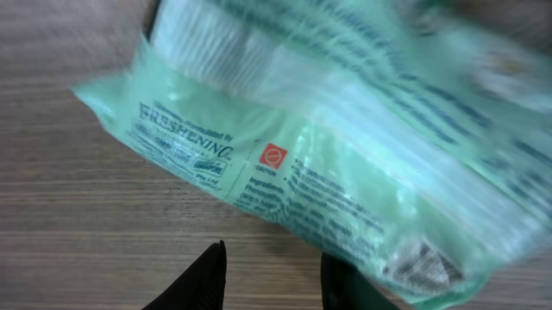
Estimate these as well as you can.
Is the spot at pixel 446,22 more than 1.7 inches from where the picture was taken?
yes
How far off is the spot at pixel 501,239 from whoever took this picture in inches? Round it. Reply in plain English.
Roughly 4 inches from the viewpoint.
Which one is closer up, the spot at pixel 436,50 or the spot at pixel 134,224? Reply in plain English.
Closer: the spot at pixel 436,50
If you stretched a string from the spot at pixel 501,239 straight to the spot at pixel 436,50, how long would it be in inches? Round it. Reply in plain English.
Just about 3 inches.
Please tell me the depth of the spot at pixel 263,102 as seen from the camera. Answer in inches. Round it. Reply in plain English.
I'd estimate 3 inches.
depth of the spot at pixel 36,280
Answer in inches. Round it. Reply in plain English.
Roughly 5 inches.
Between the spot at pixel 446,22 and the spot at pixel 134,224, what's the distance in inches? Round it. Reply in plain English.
Approximately 5 inches.
